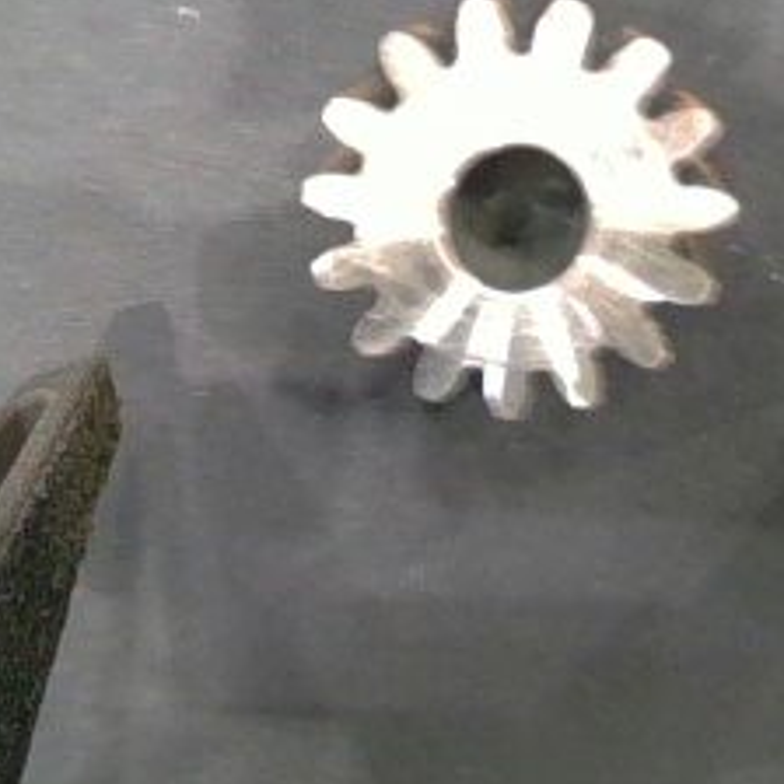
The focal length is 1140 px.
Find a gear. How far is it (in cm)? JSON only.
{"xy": [516, 204], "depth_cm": 12.4}
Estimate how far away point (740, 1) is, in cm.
12.6
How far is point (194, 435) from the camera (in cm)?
15.3
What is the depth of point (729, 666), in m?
0.159
